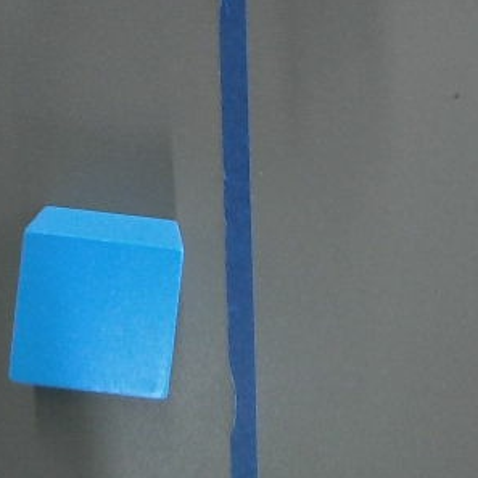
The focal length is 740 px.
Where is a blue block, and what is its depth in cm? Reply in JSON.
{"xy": [98, 272], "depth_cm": 23.3}
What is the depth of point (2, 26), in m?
0.275
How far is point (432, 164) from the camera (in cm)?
27.7
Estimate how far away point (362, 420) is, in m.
0.286
